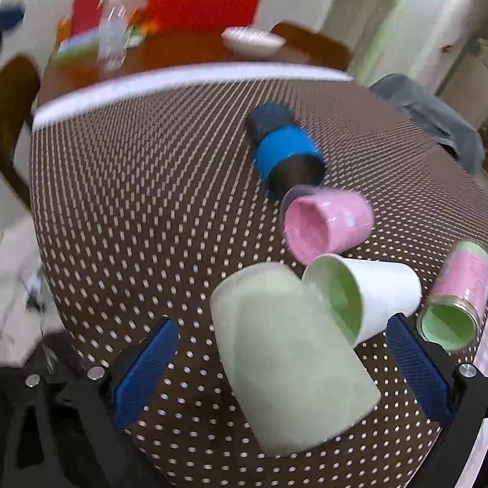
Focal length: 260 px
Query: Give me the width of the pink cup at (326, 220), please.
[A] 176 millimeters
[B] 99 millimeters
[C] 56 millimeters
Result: [C] 56 millimeters
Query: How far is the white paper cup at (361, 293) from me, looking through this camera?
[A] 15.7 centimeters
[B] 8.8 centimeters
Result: [A] 15.7 centimeters
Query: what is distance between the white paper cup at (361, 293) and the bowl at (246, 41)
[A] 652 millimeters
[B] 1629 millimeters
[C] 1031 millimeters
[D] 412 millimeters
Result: [A] 652 millimeters
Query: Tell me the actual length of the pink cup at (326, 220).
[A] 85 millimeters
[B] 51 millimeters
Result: [A] 85 millimeters
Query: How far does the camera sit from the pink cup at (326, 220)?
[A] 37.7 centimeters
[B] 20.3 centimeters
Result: [B] 20.3 centimeters
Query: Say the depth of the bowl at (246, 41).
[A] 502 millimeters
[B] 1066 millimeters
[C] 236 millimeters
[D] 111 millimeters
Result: [A] 502 millimeters
